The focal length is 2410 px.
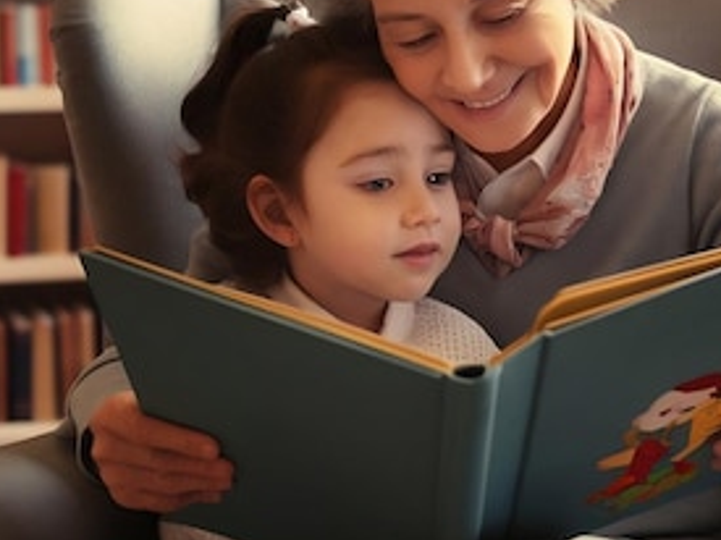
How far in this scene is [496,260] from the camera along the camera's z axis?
2102mm

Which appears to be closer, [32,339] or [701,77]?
[701,77]

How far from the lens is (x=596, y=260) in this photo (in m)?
2.10

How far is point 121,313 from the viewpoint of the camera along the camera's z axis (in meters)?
1.70

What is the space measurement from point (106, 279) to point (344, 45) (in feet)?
1.34

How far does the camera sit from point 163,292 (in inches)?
65.0

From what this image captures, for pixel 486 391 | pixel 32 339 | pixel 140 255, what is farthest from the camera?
pixel 32 339

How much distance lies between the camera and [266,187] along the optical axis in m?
2.02

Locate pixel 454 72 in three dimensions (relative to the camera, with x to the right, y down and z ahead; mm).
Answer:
(75, -157, 1915)

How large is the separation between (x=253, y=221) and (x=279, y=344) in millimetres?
436

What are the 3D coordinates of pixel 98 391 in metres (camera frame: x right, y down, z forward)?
(-0.22, 0.10, 2.06)

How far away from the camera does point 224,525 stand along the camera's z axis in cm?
183

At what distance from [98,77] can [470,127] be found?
47 cm

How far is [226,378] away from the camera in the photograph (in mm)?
1690

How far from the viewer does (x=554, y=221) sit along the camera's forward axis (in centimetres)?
207

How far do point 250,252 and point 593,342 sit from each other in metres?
0.53

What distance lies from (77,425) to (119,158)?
0.35 m

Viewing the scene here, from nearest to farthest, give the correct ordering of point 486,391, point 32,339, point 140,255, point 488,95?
1. point 486,391
2. point 488,95
3. point 140,255
4. point 32,339

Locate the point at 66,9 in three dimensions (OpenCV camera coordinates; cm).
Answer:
(-28, -25, 230)

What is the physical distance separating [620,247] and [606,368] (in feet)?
1.52

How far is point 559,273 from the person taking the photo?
6.90ft

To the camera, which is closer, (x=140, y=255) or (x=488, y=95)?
(x=488, y=95)

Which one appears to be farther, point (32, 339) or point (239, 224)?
point (32, 339)
